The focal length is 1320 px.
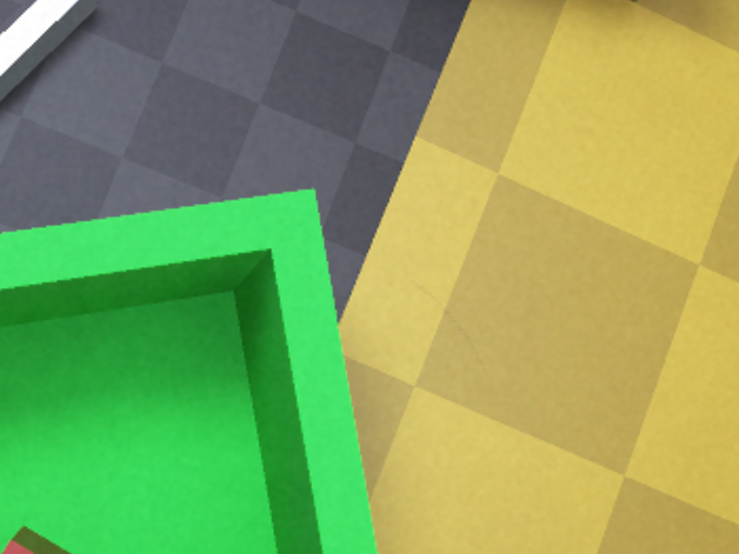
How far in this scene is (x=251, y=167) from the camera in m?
0.24

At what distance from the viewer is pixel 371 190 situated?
24.1cm

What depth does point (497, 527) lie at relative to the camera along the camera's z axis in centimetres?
23.8

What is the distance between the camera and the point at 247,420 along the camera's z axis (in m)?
0.23

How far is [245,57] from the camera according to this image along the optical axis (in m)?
0.24

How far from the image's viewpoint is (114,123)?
0.23 m

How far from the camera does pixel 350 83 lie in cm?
24.3

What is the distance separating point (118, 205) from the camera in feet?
0.76

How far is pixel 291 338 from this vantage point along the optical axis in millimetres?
178
